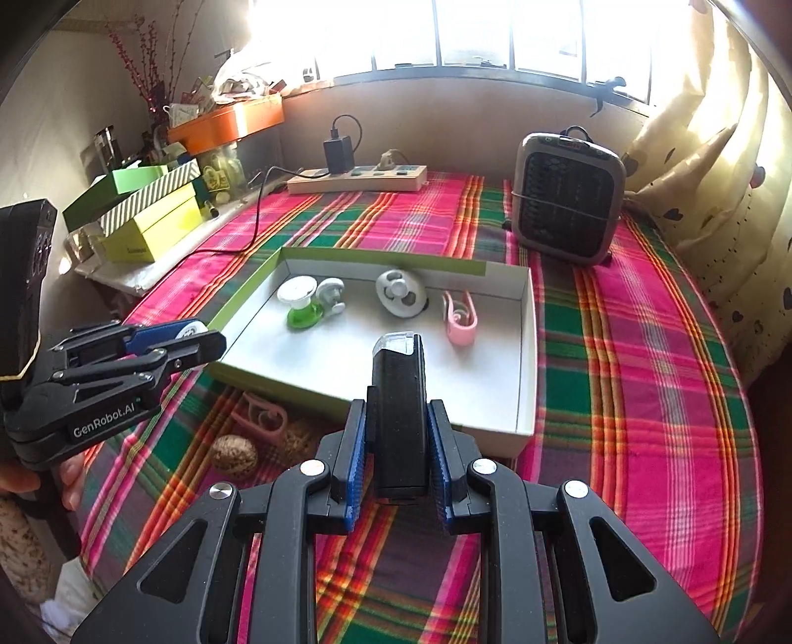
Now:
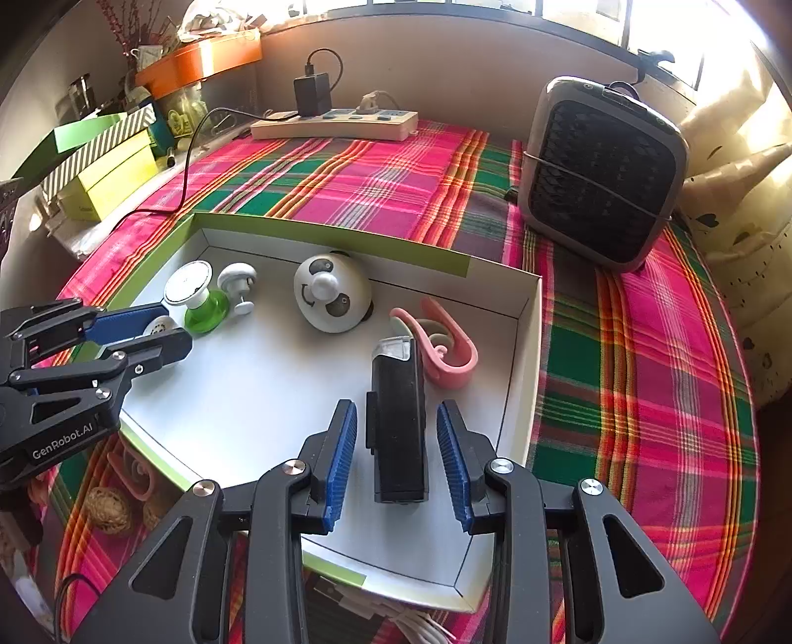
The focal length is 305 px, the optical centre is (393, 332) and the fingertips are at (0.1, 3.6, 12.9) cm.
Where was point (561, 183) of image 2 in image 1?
[538, 210]
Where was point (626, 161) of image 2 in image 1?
[580, 186]
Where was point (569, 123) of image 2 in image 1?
[538, 168]
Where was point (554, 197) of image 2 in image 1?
[535, 220]
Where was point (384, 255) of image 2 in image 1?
[428, 268]
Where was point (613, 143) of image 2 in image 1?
[569, 176]
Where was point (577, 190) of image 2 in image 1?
[550, 213]
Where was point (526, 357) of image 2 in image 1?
[528, 324]
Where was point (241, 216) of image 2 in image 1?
[319, 248]
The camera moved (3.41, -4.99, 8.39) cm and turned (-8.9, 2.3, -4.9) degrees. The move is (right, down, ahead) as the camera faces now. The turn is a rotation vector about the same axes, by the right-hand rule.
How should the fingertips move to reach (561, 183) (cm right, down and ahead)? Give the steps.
In image 1: (538, 210)
Lens distortion: large, but it has little effect on this depth
Corrected for the turn = (538, 210) rotated by (8.9, -2.3, 4.9) degrees = (546, 168)
Disparity in x = 546 - 561 = -15 px
Pixels from centre = 546 - 393 = 153 px
Depth = (focal length * move right - pixels from centre * move ahead) / disparity = (305 * 3.41 - 153 * 8.39) / (-15) = (1040.05 - 1283.67) / (-15) = -243.62 / (-15) = 16.2 cm
Right of the camera: about 11.0 cm
Down from the camera: about -9.9 cm
Offset = (right, down, depth) - fingertips = (11.0, -9.9, 16.2) - (0.1, 3.6, 12.9) = (10.9, -13.5, 3.3) cm
Would closing now pinch that exact spot? no
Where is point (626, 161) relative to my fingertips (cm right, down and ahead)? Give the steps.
In image 1: (580, 186)
Lens distortion: too large to triangulate
Depth: about 12.7 cm
Right of the camera: about 14.8 cm
Down from the camera: about -10.8 cm
Offset = (right, down, depth) - fingertips = (14.8, -10.8, 12.7) - (0.1, 3.6, 12.9) = (14.7, -14.4, -0.2) cm
Would closing now pinch that exact spot? no
